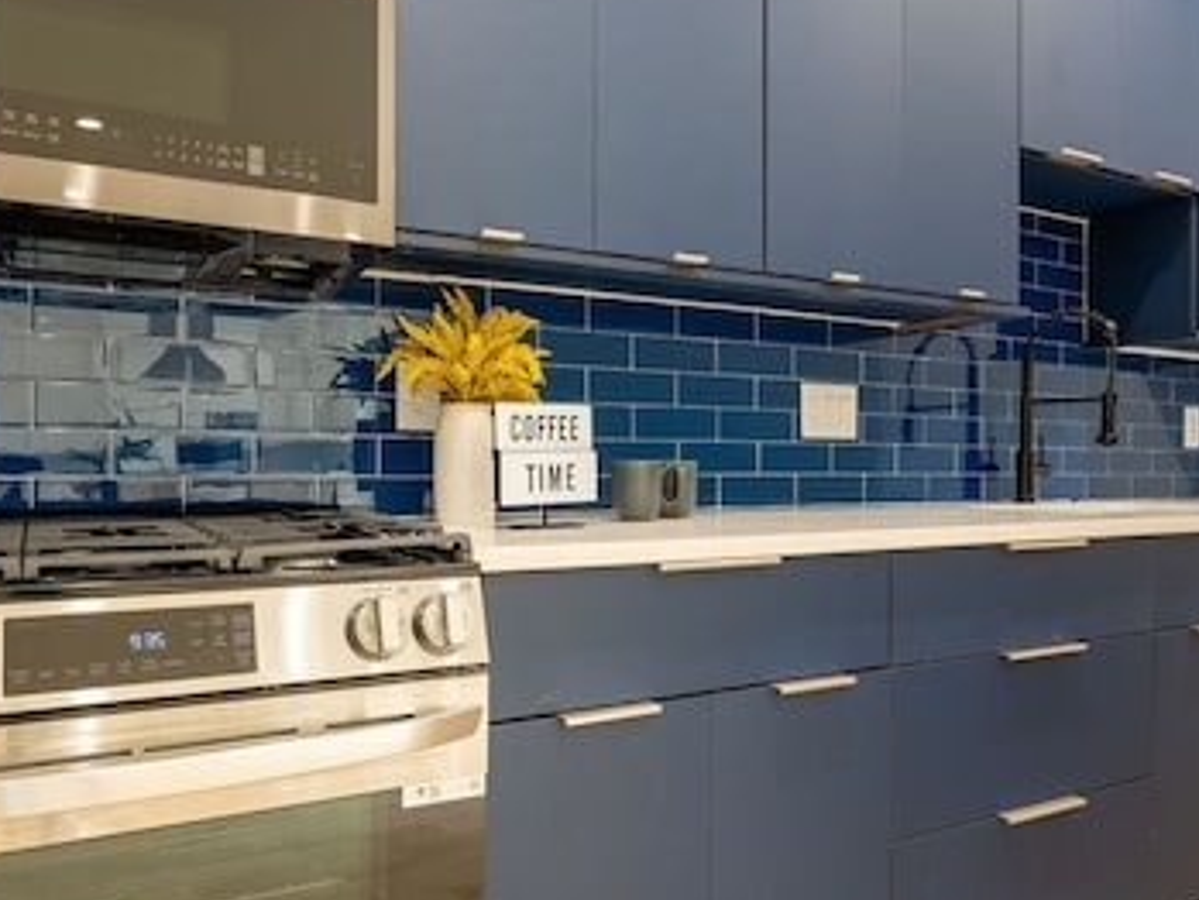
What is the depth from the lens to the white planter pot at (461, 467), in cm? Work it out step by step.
Edge pixels: (461, 400), (465, 533)
Real span parallel to the image plane: about 22.3 cm
Apparent span = sqrt((465 - 461)^2 + (533 - 400)^2) = 133 px
Focal length: about 1100 px
Depth = focal length * real span / apparent span = 1100 * 22.3 / 133 = 184.4 cm
